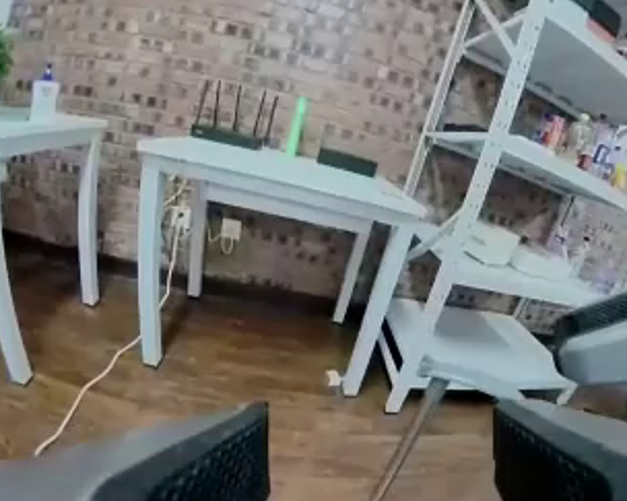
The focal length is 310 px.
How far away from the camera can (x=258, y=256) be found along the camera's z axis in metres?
1.54

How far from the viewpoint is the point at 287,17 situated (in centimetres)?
117.4

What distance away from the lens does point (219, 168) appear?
31.70 inches

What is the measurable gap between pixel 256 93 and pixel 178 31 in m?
0.45

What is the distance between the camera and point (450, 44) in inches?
46.54

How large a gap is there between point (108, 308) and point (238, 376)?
68.6 cm

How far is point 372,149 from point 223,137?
638mm

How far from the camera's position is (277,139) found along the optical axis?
4.449 feet

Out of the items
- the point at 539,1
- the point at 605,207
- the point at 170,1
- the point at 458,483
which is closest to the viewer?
the point at 539,1

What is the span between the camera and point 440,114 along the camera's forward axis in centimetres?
129.9

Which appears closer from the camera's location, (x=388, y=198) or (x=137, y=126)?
(x=388, y=198)

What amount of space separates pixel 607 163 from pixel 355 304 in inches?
52.72

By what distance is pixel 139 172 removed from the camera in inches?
55.68

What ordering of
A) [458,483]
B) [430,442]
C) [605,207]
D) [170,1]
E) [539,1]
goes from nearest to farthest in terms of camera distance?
[539,1]
[458,483]
[430,442]
[170,1]
[605,207]

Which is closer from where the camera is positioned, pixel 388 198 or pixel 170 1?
pixel 388 198

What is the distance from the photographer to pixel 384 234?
1504 mm

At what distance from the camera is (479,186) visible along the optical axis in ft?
2.55

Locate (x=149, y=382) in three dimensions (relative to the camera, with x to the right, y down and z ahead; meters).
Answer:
(-0.570, 0.437, 0.997)

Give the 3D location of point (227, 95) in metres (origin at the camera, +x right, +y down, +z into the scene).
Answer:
(-0.387, -0.661, 1.294)

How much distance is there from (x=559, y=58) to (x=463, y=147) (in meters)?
0.56

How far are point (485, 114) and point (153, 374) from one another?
70.12 inches

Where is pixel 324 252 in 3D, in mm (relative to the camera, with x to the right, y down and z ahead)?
(54, 10, 1538)

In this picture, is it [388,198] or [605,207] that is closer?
[388,198]
